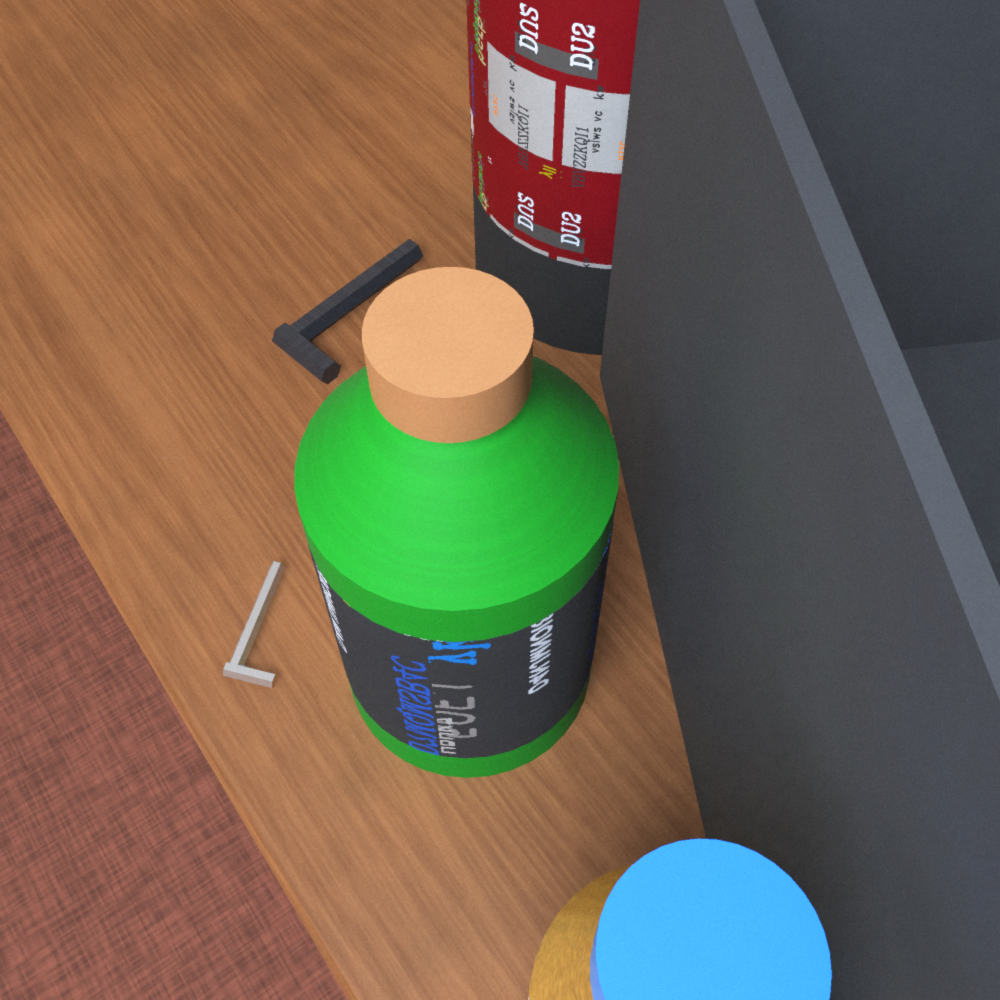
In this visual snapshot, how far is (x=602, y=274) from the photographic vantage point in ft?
1.119

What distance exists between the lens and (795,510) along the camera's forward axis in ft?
0.618

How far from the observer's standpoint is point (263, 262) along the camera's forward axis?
0.396 meters

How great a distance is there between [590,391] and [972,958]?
244 millimetres

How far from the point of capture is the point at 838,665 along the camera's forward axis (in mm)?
176

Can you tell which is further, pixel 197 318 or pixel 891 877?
pixel 197 318

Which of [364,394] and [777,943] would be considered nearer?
[777,943]

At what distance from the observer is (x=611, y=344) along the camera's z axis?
0.340m

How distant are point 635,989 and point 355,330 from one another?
27.2 cm

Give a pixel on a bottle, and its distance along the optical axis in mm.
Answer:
(460, 526), 209 mm

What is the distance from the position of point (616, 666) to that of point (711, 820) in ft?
0.169

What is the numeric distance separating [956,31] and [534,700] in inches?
7.31

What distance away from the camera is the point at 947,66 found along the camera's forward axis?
275 mm

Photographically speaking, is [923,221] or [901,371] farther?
[923,221]

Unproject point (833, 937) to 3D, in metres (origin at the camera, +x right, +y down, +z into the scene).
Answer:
(0.057, 0.075, 0.194)

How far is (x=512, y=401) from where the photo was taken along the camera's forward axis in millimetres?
199

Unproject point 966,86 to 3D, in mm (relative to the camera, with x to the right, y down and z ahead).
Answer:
(116, -103, 281)

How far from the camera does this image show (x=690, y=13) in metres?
0.216
